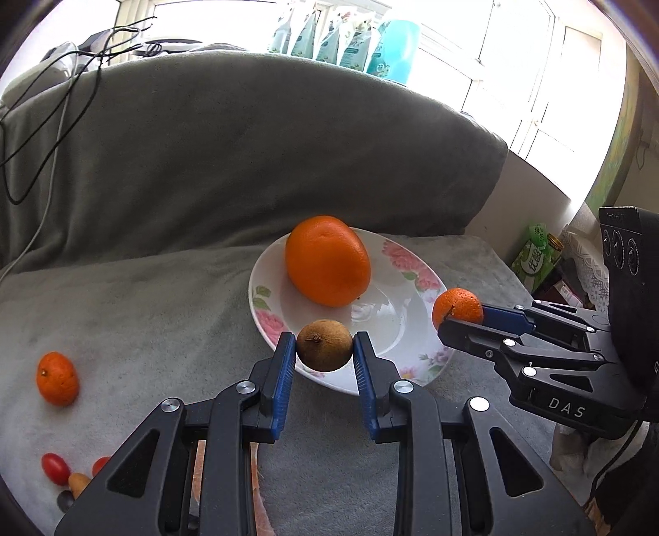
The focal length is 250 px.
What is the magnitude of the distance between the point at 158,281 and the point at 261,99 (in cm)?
19.0

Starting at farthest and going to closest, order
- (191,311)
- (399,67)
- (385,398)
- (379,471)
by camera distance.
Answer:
(399,67) > (191,311) > (379,471) > (385,398)

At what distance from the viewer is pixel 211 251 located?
0.24m

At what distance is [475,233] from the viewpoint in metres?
0.47

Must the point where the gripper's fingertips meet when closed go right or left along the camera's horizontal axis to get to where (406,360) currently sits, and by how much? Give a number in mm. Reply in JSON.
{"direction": "right", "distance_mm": 64}

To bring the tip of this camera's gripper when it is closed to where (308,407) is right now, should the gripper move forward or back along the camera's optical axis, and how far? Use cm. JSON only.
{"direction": "forward", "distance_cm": 2.5}

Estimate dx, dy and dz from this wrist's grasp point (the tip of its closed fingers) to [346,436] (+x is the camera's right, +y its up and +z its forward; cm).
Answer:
(1.5, -7.4, 1.4)

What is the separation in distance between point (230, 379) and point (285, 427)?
1.97 inches

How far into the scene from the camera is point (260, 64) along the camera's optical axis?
16.1 cm

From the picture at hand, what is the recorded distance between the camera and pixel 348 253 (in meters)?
0.19

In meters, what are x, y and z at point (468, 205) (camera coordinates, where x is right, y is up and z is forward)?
(0.248, 0.118, 0.374)

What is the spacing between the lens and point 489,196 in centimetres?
37.0

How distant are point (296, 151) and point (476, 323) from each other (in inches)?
8.83

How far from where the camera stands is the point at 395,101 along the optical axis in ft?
0.74

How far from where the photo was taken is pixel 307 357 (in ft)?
0.37

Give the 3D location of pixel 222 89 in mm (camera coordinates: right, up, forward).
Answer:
(-90, 162, 165)

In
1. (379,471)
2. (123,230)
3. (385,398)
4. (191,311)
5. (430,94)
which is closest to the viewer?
(385,398)

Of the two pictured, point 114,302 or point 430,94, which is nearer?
point 114,302

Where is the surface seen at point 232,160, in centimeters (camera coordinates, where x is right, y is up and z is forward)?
(-8.9, 11.1, 21.9)

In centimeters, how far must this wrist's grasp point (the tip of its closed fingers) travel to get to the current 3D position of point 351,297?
7.5

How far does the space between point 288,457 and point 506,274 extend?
409 mm

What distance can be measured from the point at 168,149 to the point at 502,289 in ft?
1.49

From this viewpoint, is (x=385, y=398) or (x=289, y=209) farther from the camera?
(x=289, y=209)

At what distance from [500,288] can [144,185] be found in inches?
18.55

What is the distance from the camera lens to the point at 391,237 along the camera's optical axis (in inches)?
13.26

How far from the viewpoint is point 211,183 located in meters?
0.23
